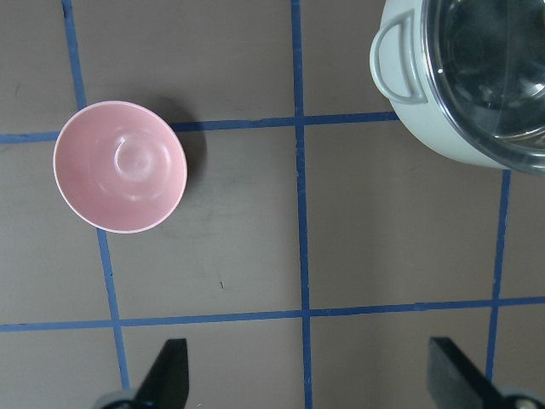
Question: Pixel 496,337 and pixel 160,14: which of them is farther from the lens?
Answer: pixel 496,337

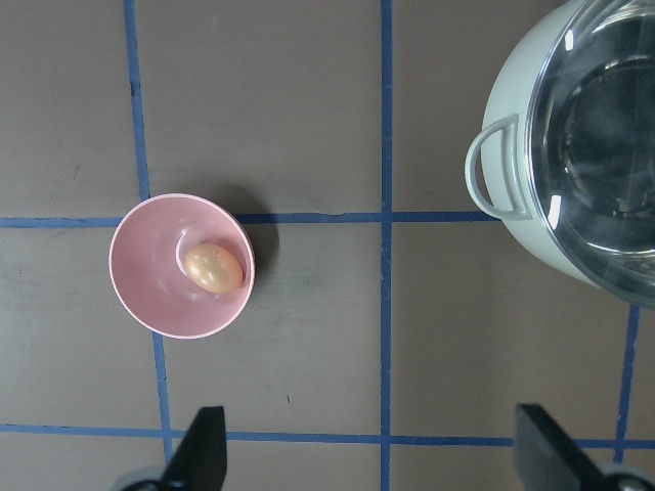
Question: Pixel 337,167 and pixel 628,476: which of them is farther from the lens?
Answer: pixel 337,167

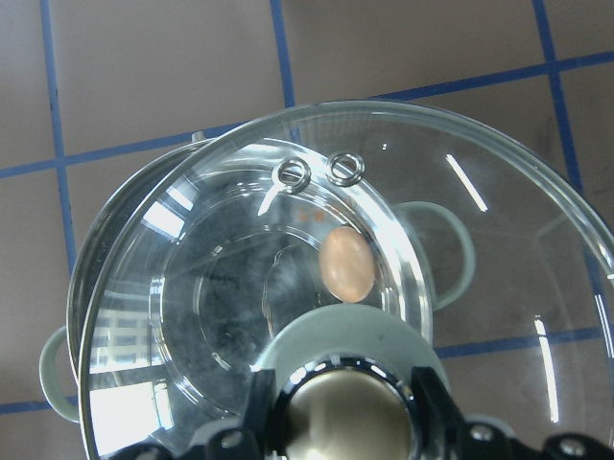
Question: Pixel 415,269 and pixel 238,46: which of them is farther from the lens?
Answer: pixel 238,46

